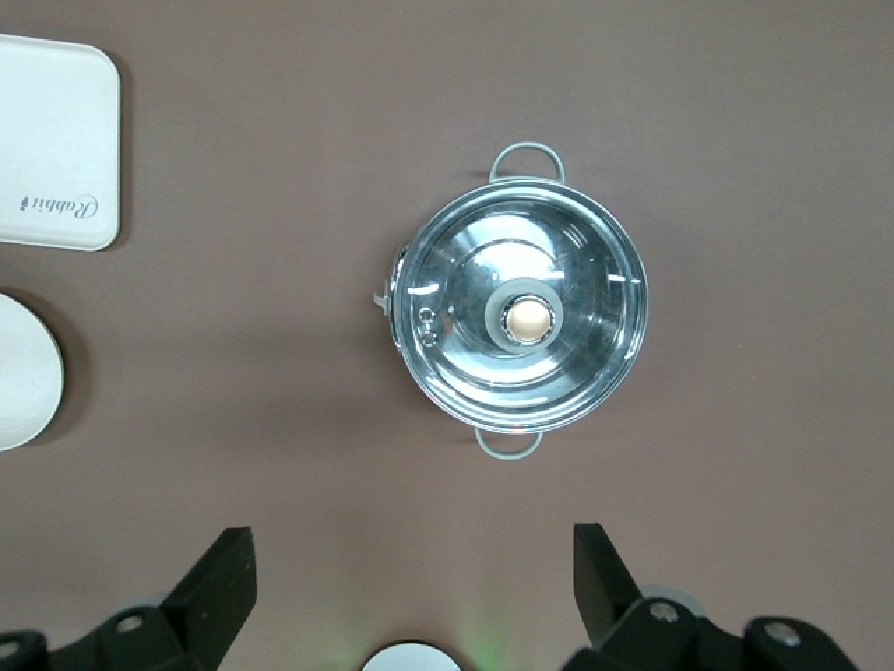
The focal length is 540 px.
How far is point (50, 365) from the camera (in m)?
0.627
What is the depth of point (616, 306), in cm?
54.5
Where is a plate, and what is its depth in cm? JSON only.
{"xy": [32, 376], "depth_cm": 63.3}
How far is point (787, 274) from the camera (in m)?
0.630
